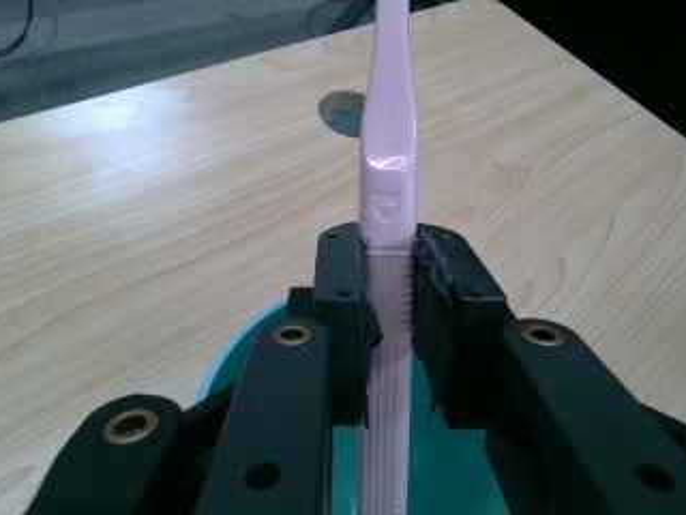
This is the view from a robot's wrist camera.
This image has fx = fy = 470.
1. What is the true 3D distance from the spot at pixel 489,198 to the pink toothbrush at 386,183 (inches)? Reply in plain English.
About 9.2 inches apart.
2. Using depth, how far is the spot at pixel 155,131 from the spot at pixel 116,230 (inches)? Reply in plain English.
Roughly 3.0 inches.
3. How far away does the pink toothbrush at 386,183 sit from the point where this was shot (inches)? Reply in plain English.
Roughly 3.8 inches.
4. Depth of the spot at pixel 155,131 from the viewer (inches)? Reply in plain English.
Approximately 11.1 inches.
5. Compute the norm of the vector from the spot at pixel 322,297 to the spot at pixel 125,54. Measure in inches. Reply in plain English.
56.1 inches
